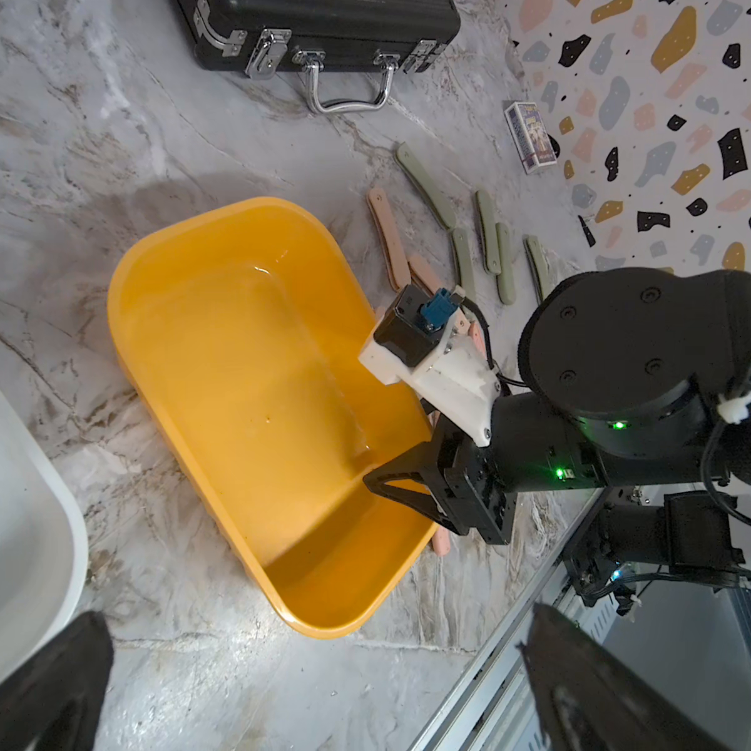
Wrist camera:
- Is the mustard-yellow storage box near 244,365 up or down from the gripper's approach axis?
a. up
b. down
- b
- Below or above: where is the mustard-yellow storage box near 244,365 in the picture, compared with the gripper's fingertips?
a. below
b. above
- b
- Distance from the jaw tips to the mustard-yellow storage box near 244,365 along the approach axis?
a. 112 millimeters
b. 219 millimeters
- b
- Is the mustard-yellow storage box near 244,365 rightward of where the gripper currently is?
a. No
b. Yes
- a
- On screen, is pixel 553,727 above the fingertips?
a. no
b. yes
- a
